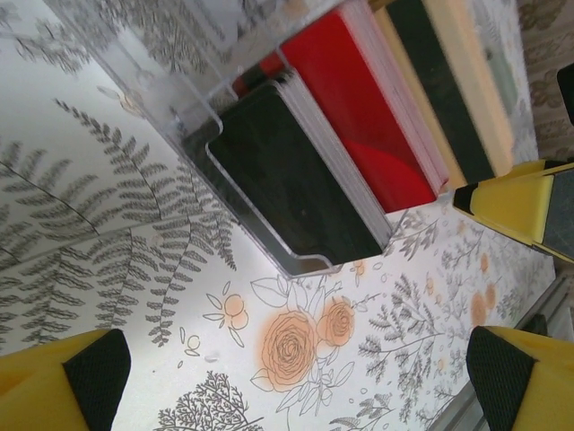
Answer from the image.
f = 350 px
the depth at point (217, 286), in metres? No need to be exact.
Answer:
Point (217, 286) sits about 0.16 m away.
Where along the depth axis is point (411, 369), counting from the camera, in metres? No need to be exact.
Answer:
Point (411, 369) sits about 0.26 m away.
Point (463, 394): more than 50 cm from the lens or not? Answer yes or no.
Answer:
No
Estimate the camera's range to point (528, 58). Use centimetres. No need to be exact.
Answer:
Point (528, 58) sits about 64 cm away.
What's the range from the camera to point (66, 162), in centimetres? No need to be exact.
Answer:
It's 12 cm away.
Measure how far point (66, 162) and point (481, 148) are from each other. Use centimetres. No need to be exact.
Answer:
About 16 cm apart.
